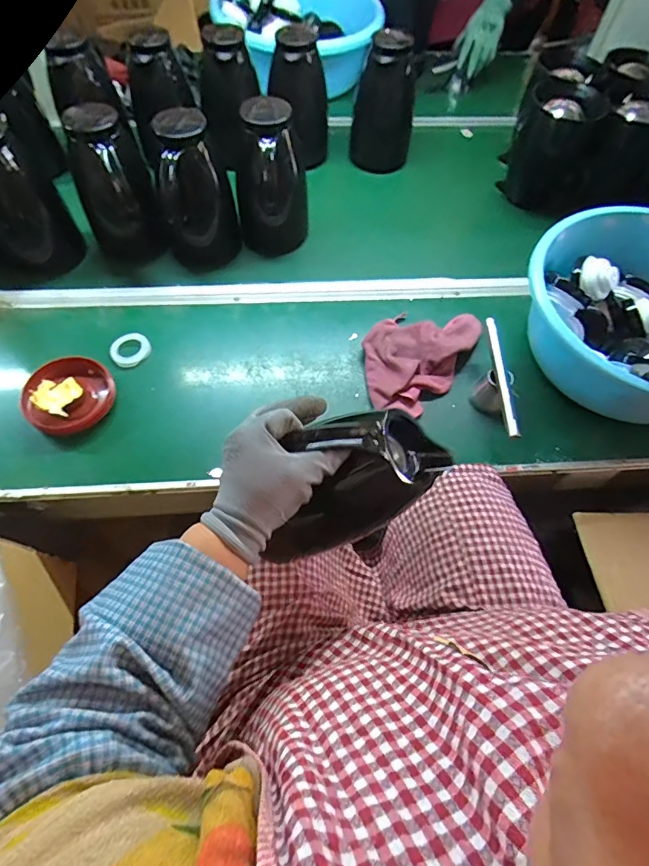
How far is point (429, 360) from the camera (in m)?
0.704
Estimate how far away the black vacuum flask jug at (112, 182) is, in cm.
74.8
